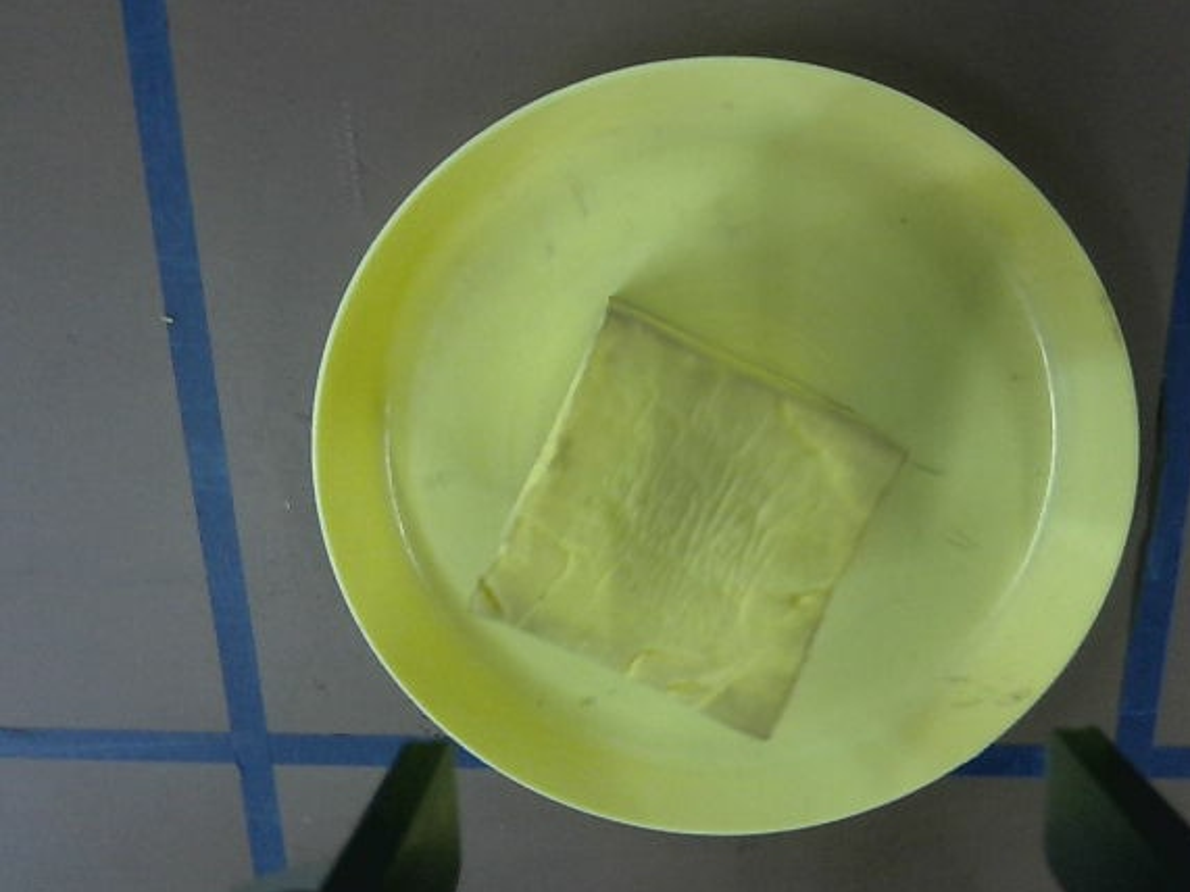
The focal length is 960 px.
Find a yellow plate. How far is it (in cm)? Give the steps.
Pixel: (788, 209)
Edges: (315, 446), (1136, 446)
Span in pixels = 1136 − 315 = 821 px
Actual span ≈ 18.9 cm
Distance = focal length × actual span / span in pixels = 960 × 18.9 / 821 = 22.1 cm
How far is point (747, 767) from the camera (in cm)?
25.1
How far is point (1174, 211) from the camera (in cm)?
21.9
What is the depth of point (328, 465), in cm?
22.6
